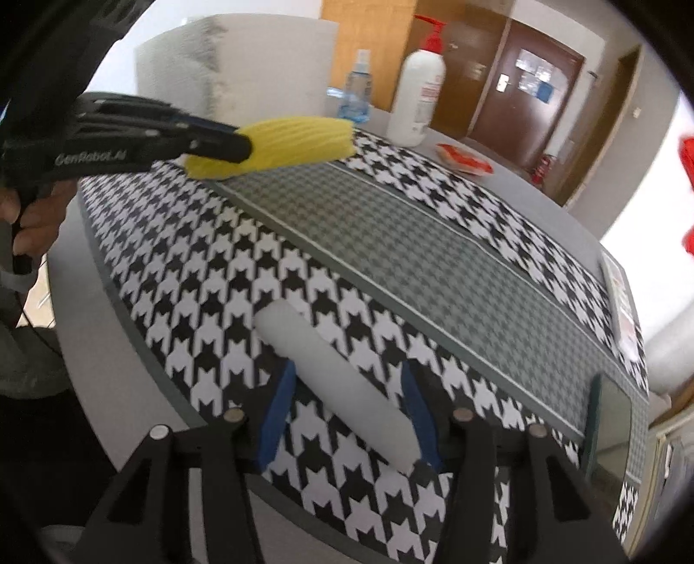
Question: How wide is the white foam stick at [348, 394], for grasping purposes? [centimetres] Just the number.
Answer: 2.1

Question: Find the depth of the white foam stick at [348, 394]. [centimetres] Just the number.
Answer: 11.2

